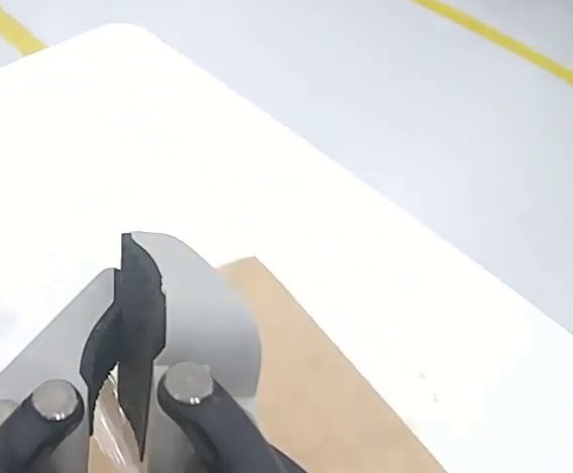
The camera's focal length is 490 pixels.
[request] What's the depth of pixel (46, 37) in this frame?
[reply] 1.61 m
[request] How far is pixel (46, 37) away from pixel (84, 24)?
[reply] 0.15 m
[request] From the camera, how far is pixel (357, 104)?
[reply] 1.74 m
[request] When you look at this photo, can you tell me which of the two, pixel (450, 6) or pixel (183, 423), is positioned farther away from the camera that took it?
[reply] Pixel (450, 6)
